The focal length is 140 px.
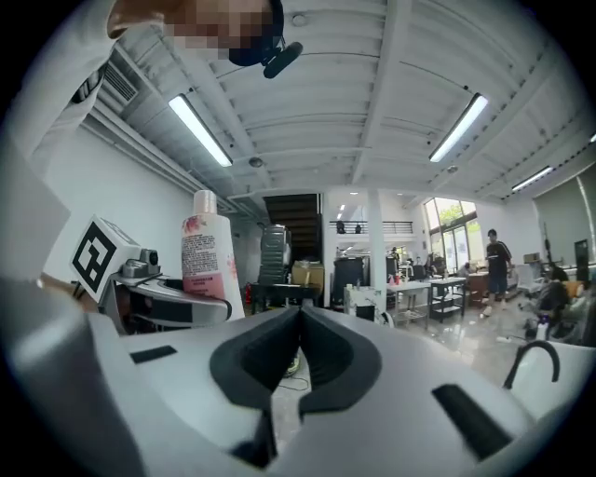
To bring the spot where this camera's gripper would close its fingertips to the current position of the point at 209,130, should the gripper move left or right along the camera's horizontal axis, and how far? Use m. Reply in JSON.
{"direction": "left", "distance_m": 1.088}

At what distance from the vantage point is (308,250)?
4.540m

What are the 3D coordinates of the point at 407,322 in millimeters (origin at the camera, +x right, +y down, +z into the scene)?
(2132, 1646, 2141)

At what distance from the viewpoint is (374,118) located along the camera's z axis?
126.4 centimetres

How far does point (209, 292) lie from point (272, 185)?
3.177 meters

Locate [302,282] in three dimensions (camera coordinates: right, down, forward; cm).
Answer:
(4.5, 77.3, 246.4)

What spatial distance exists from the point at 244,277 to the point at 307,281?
313.9cm

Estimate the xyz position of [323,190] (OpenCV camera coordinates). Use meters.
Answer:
(0.523, -1.077, 2.958)

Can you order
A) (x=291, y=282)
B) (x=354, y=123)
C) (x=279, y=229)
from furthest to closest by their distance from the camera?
(x=279, y=229) > (x=291, y=282) > (x=354, y=123)

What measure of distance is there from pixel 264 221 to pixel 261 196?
69.31 inches

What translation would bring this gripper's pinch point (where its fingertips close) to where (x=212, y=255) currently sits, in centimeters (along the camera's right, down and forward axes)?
(-8.6, -3.6, 3.0)

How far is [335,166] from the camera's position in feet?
8.286

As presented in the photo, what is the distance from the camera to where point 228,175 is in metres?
2.735

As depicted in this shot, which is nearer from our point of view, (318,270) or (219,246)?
(219,246)

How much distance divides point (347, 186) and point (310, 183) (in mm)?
789

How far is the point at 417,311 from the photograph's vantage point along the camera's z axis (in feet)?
7.159

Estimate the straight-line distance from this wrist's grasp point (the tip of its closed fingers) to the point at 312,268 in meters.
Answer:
2.485

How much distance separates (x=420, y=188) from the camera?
103.20 inches

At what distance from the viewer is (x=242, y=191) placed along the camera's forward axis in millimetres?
3282

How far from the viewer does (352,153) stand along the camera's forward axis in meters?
2.142

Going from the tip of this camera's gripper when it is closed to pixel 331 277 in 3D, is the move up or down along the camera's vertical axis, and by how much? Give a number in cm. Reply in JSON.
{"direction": "down", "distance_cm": 72.5}

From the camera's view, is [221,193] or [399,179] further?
[221,193]

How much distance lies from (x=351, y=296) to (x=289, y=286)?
3.141 feet

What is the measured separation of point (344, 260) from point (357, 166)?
1.822 m

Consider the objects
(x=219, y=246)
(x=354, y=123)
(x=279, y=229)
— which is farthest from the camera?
(x=279, y=229)

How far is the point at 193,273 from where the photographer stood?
0.417ft

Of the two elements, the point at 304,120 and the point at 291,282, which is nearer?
the point at 304,120
